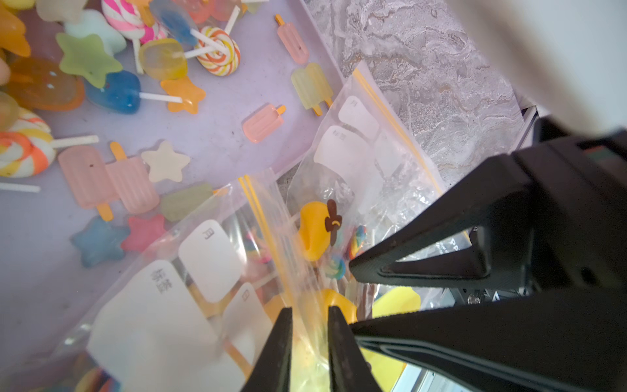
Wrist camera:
### What's the straight-line gap from fingertip to the ziploc bag near x=175, y=331? Tell me briefly.
The ziploc bag near x=175, y=331 is 5 centimeters away.

### What lateral offset do the fingertips have to make up to be aligned with the tray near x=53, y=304? Tell me briefly.
12 centimeters left to line up with the tray.

